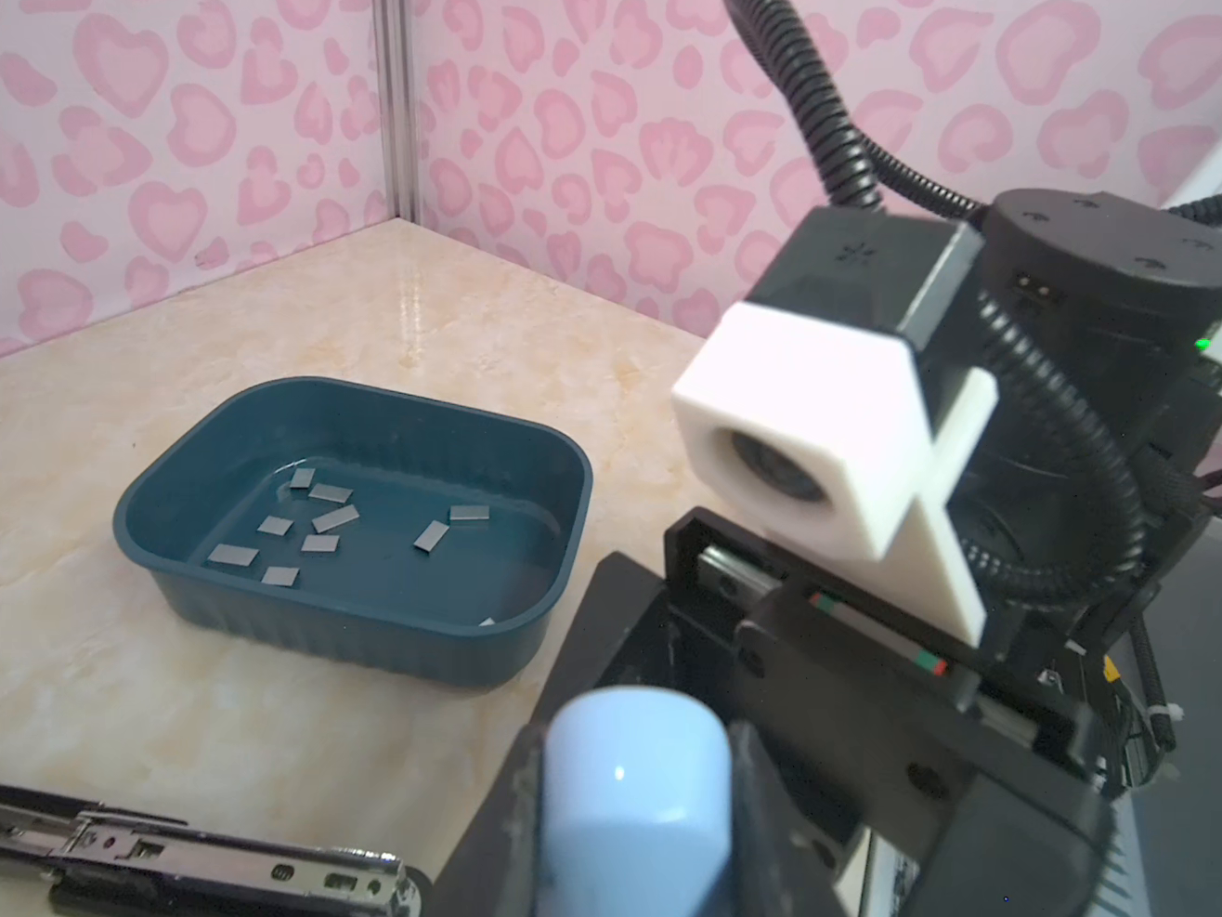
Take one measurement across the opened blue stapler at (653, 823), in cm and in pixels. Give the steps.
Actual size ≈ 2.3 cm
Edges: (539, 823), (732, 823)
Size in the image = 732 − 539 = 193 px
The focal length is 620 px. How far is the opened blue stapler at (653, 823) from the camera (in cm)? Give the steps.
Depth = focal length × actual size ÷ size in the image = 620 × 2.3 ÷ 193 = 7.4 cm
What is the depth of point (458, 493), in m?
0.45
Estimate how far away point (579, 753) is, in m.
0.08
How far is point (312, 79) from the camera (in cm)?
70.8
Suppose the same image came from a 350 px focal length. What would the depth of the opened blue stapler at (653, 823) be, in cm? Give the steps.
Depth = focal length × actual size ÷ size in the image = 350 × 2.3 ÷ 193 = 4.2 cm
